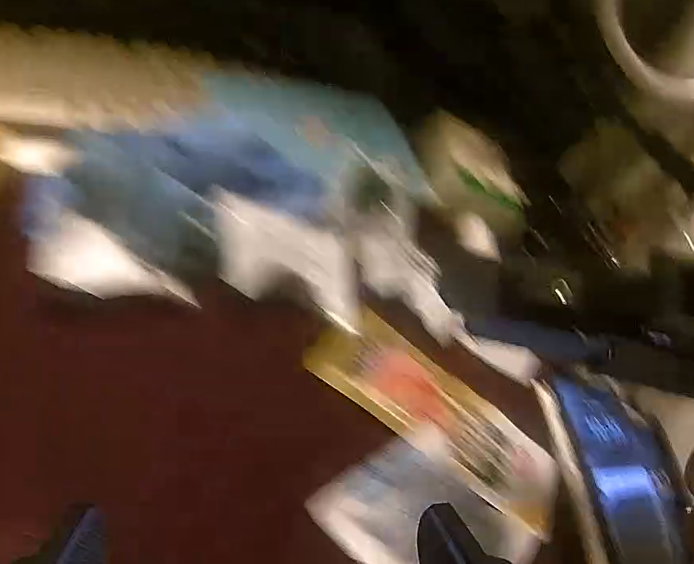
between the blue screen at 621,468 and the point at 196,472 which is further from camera The blue screen at 621,468
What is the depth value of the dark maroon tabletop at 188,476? 14.6 centimeters
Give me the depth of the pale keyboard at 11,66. 23.4 centimeters
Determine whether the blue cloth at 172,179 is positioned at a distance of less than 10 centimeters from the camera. No
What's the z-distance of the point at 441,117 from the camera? 36.0 centimeters
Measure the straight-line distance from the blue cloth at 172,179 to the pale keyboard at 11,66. 14.4 centimeters
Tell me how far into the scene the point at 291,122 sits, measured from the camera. 30.1 centimeters
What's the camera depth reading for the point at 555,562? 19.4 centimeters
